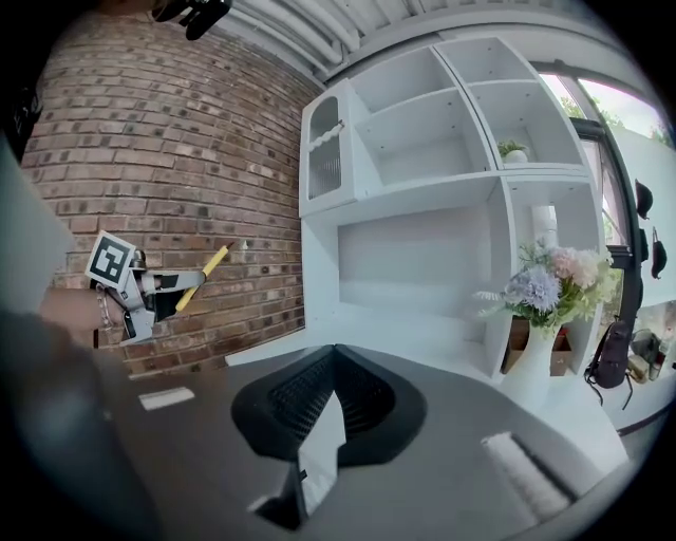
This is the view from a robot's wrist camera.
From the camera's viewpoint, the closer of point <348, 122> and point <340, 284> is point <348, 122>.
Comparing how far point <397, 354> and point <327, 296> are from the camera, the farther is point <327, 296>.
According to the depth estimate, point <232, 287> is 574 mm from the camera.
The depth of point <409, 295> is 716 mm.
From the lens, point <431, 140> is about 502 mm away.
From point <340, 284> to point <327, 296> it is 138 mm.
